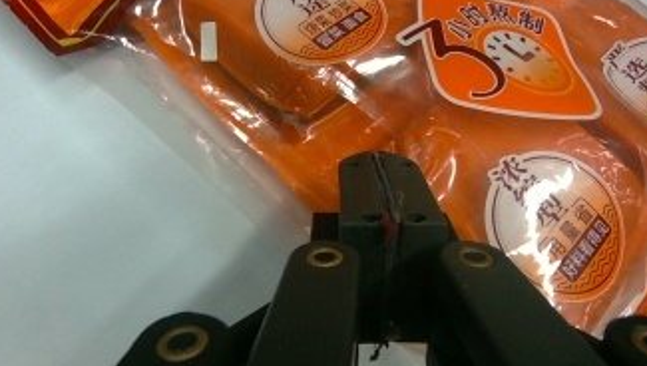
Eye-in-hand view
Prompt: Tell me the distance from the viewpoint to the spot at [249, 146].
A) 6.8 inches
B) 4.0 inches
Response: B

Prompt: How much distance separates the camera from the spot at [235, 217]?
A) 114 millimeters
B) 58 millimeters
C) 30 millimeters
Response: A

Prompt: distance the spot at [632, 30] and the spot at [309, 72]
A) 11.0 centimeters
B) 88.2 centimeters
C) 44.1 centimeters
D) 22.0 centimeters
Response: A

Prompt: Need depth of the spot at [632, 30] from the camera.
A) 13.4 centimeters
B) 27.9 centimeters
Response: A

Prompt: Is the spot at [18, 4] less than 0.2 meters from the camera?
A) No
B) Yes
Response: B

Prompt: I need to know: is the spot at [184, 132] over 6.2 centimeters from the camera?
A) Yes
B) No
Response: A

